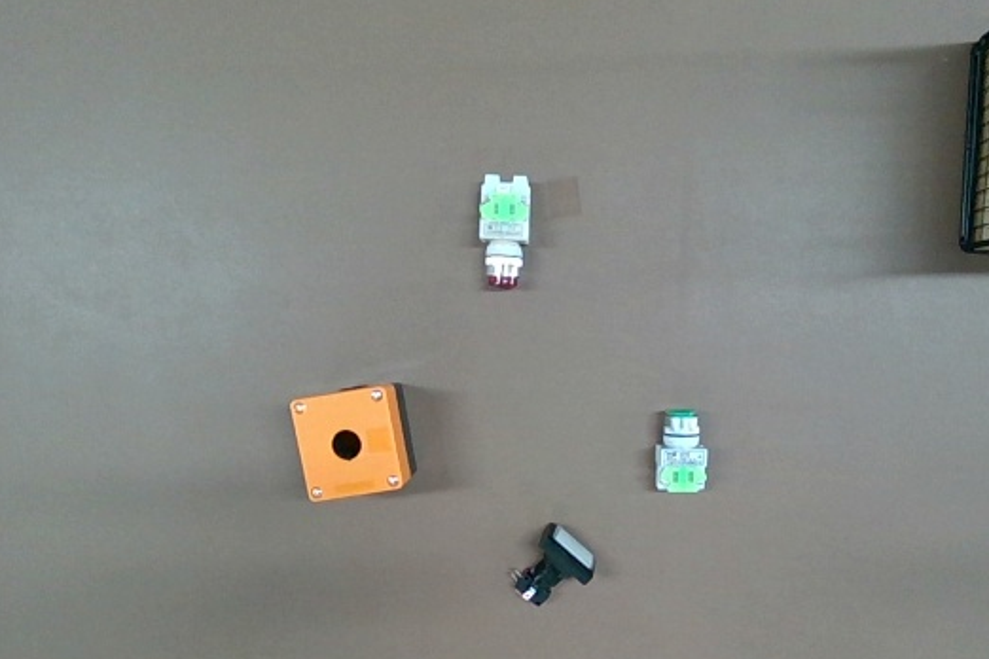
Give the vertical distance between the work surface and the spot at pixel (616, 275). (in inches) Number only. 0.0
